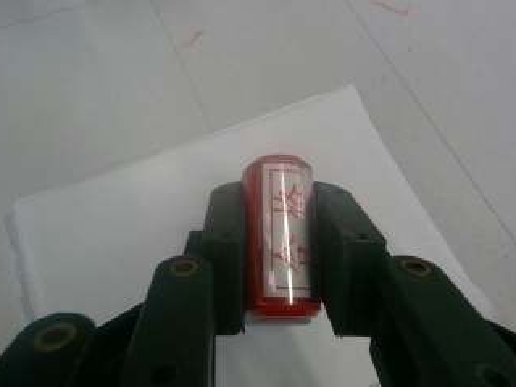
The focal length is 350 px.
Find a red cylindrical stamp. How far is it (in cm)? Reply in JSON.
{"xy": [278, 174], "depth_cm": 10.0}
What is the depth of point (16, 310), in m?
0.12
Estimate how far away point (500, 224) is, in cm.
13.9
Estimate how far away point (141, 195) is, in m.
0.14
